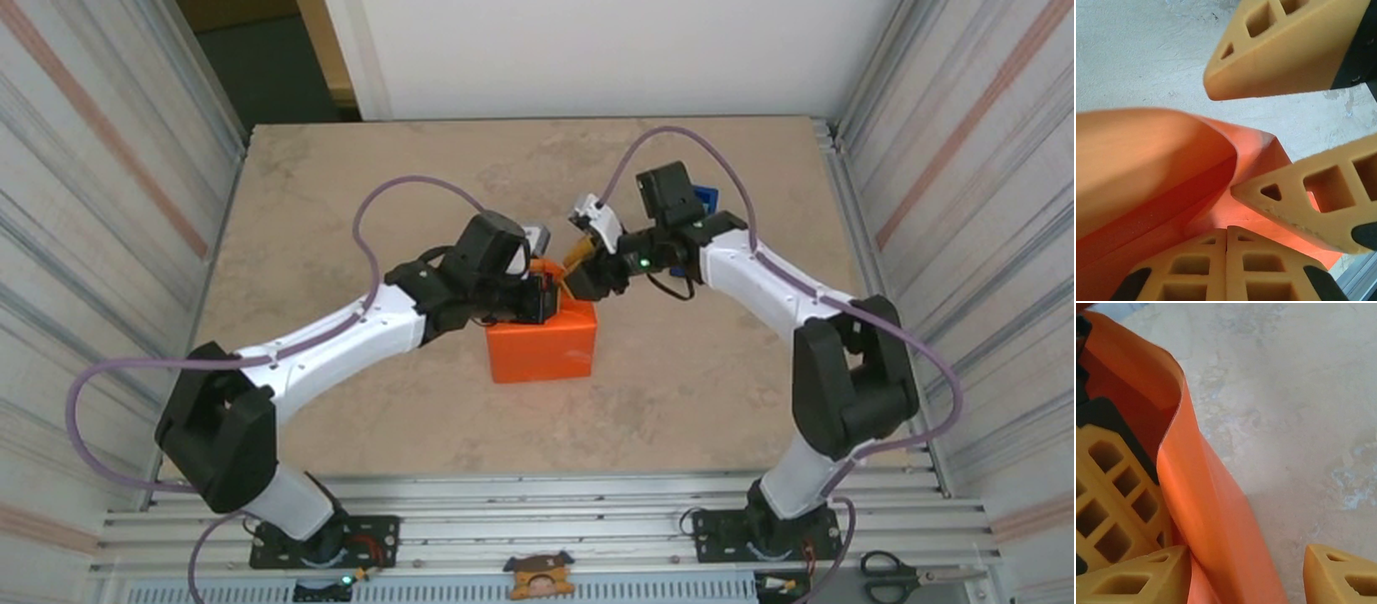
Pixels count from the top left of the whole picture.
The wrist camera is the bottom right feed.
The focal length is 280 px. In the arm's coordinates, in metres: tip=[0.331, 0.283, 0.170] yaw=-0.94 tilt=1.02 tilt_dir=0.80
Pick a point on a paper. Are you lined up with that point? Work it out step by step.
Paper: at (1209, 502)
Spot straight below the gripper: (1299, 594)
Error right in the picture ≈ -0.006 m
Error up in the picture ≈ 0.013 m
Picture right, in the arm's axes = (cos(yaw), sin(yaw)) = (cos(-0.94), sin(-0.94)) = (0.590, -0.808)
Picture up, in the arm's axes = (-sin(yaw), cos(yaw)) = (0.808, 0.590)
Move = error right * picture right + error up * picture up = -0.006 * (0.590, -0.808) + 0.013 * (0.808, 0.590) = (0.007, 0.013) m
Goal = tip + move = (0.331, 0.283) + (0.007, 0.013) = (0.338, 0.296) m
Distance to move = sqrt(0.007^2 + 0.013^2) = 0.015 m
Lined up (within 0.02 m)? 0.015 < 0.02, so yes
